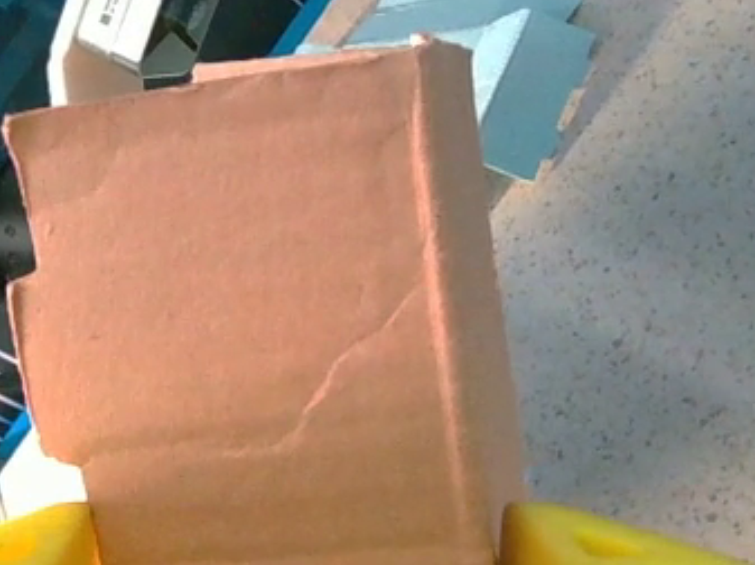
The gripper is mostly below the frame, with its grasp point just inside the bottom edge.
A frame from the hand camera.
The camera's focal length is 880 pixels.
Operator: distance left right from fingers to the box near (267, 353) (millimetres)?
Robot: left: 4 mm
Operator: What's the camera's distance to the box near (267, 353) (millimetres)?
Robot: 86 mm
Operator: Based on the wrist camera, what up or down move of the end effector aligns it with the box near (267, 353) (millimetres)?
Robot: up: 23 mm
